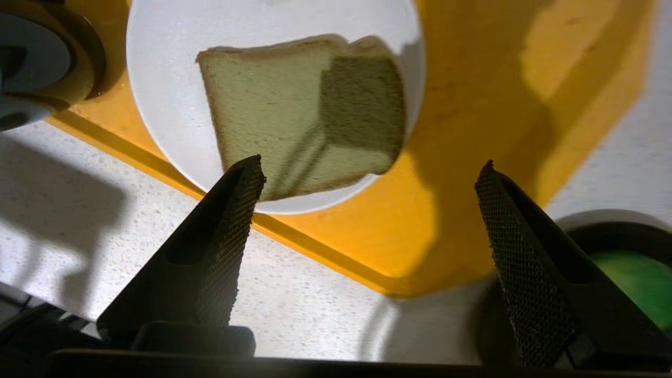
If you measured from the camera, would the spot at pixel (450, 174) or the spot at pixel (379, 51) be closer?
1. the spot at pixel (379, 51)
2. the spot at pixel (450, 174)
1
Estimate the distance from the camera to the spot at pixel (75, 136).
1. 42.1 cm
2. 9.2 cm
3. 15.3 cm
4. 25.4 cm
4
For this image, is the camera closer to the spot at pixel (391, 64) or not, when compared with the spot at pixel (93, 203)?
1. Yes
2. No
1
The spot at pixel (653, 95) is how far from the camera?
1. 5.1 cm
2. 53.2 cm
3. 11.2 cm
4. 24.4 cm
4
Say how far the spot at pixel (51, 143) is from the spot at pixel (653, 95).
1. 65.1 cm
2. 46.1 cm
2
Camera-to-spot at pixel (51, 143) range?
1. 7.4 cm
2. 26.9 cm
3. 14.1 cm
2
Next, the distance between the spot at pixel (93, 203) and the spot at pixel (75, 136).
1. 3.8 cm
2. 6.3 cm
2
